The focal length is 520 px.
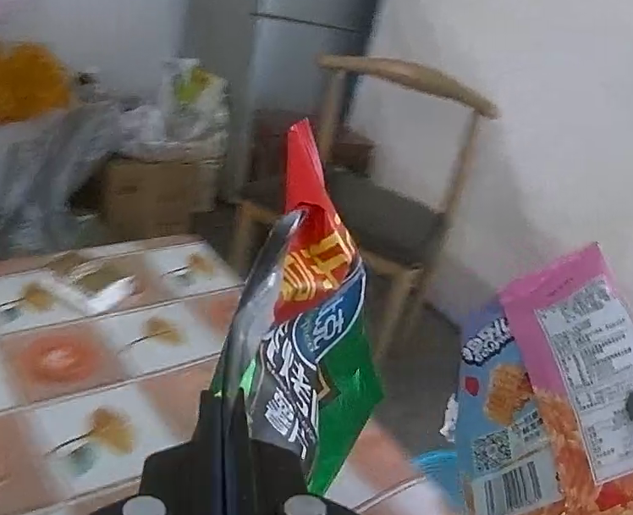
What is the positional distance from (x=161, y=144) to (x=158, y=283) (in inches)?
41.87

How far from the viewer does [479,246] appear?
1484mm

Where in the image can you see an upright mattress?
[592, 52]

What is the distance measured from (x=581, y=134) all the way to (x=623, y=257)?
0.323 metres

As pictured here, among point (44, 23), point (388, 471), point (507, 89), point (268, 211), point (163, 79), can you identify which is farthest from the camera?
point (163, 79)

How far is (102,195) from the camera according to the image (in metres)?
1.445

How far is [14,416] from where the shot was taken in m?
0.318

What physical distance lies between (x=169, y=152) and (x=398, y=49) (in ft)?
2.755

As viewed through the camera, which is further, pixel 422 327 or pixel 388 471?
pixel 422 327

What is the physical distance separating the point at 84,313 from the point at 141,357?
84 millimetres

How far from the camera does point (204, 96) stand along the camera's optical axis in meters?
1.744

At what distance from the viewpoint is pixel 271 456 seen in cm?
9.4

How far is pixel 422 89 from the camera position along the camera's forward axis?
1158mm

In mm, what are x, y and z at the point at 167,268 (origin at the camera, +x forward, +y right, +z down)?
(564, -166, 11)

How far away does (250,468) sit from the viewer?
8.9 centimetres

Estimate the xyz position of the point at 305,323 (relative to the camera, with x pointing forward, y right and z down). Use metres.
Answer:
(0.152, -0.003, 0.019)

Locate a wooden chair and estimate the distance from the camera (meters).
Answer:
(381, 222), 1.045 meters

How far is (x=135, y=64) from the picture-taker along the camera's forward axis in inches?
77.74

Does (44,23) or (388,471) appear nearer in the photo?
(388,471)
